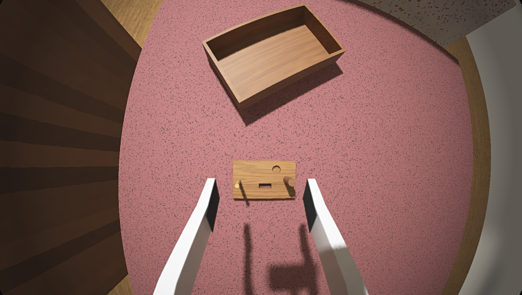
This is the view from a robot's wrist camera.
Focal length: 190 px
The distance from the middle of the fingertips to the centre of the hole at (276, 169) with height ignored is 3.1 cm.
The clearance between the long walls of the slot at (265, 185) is 0.7 cm.
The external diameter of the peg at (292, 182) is 1.0 cm.
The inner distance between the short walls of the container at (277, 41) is 18.1 cm.
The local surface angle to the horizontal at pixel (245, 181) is 0°.
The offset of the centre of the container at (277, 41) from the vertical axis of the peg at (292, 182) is 19.8 cm.
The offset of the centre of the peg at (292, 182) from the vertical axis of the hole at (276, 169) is 2.0 cm.
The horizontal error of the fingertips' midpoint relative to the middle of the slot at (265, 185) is 1.9 cm.
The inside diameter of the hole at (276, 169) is 1.2 cm.
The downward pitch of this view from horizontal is 84°.
